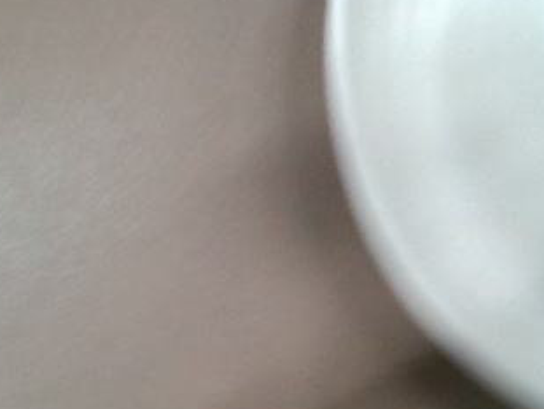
What's the 3D distance point (268,46) to point (205,100)? Answer in m. Tell me briefly.

Close to 0.022 m.

How far is point (27,30) from me, looking through this camera? Answer in m. Tell me briefly.

Its depth is about 0.188 m.

Estimate the real-world distance between point (453,58) and point (154,383). Answer in m. Tell me briefly.

They're about 0.120 m apart.

In this picture, how far from the camera is point (268,46)? Answer in m. Tell me briefly.

0.184 m, roughly.

Which object has the greater depth, point (361,28) or point (205,100)? Tell me briefly.

Probably point (205,100).

